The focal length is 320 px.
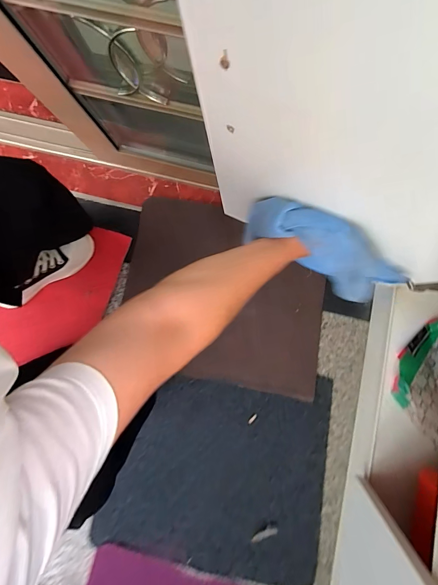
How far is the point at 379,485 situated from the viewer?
63.2 cm

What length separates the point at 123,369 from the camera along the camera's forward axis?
276 mm

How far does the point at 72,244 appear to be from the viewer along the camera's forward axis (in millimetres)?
756

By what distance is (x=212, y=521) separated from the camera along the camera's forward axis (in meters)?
0.77

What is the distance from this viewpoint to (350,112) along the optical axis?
374mm

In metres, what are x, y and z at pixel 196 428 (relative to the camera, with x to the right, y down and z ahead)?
(-0.047, 0.281, 0.788)

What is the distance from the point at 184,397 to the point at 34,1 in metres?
0.73

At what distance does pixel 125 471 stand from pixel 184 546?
18.9cm

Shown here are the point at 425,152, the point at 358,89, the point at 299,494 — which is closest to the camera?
the point at 358,89

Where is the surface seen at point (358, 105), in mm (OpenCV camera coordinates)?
(180, -244, 364)

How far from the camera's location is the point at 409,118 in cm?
36.4

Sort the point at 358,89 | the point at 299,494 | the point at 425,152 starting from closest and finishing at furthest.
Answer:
the point at 358,89
the point at 425,152
the point at 299,494

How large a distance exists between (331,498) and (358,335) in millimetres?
337

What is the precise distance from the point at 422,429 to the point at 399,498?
11.7cm

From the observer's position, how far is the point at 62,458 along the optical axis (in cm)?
22.6

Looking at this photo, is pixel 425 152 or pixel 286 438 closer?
pixel 425 152

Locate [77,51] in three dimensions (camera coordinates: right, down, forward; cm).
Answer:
(-23.8, -40.7, 48.2)

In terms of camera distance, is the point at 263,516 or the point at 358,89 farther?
the point at 263,516

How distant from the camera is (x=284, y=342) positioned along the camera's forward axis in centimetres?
76.8

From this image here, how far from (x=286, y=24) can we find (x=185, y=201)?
1.727ft

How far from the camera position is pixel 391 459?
63.8cm

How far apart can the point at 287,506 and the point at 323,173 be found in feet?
2.25

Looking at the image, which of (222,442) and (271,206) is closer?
(271,206)
